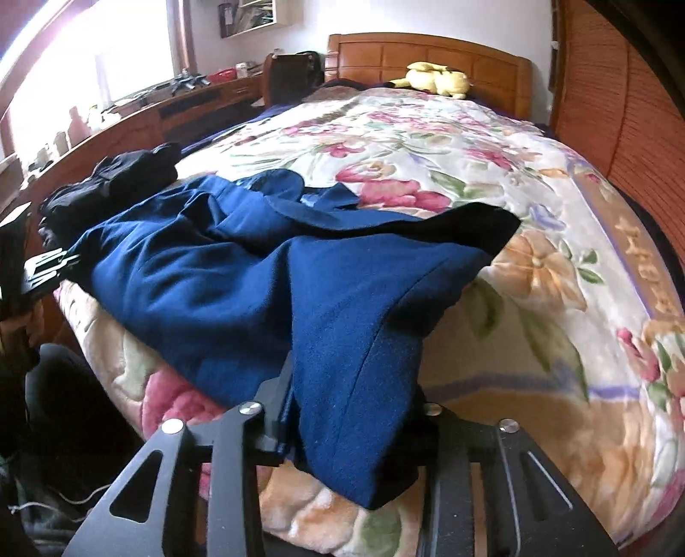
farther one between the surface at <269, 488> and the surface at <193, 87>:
the surface at <193, 87>
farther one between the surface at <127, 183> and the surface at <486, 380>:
the surface at <127, 183>
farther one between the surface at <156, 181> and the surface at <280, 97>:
the surface at <280, 97>
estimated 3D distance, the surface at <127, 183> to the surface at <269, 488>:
618 mm
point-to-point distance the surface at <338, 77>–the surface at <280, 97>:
602 mm
